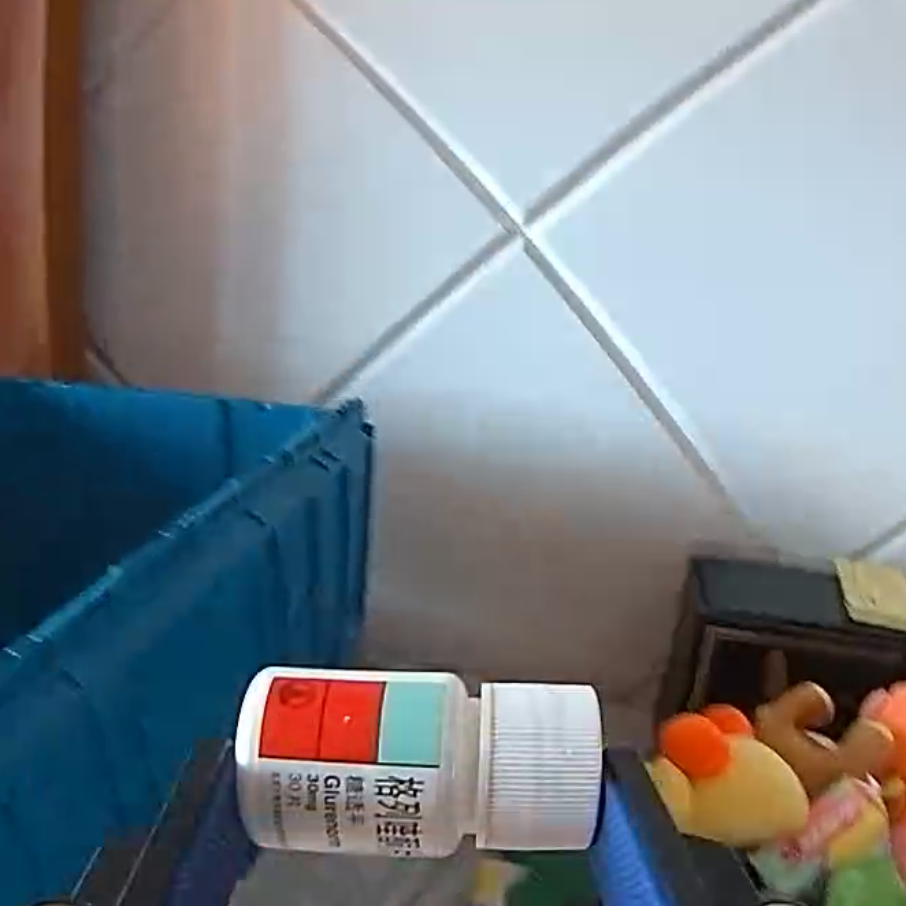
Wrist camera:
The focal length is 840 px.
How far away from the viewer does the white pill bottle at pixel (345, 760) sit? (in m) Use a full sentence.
The estimated depth of the white pill bottle at pixel (345, 760) from the camera is 0.108 meters.
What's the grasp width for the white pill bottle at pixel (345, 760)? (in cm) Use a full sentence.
Width-wise, the white pill bottle at pixel (345, 760) comes in at 2.6 centimeters.
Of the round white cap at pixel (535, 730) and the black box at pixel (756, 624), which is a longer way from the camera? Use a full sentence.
Out of the round white cap at pixel (535, 730) and the black box at pixel (756, 624), the one further from the camera is the black box.
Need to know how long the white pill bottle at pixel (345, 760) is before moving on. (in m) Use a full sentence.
The overall length of the white pill bottle at pixel (345, 760) works out to 0.049 meters.
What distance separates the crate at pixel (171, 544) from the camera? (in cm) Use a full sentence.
In this image, the depth of the crate at pixel (171, 544) is roughly 40.3 centimeters.
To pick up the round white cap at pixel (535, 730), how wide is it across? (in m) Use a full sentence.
The physical width of the round white cap at pixel (535, 730) comes out to 0.016 meters.
